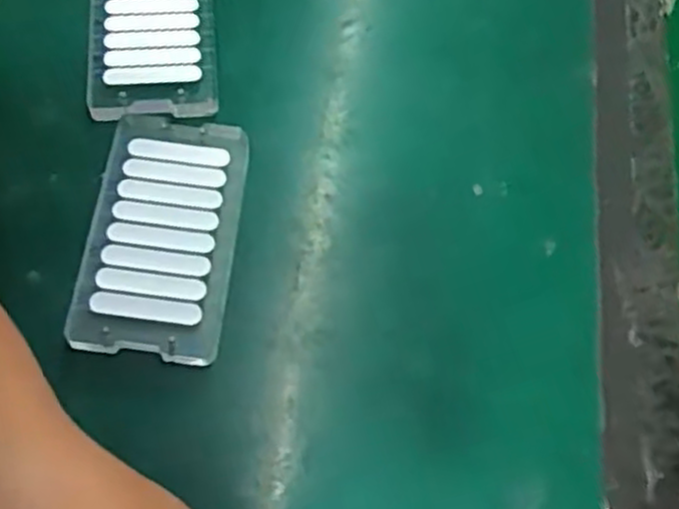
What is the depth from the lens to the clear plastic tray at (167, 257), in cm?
37.7
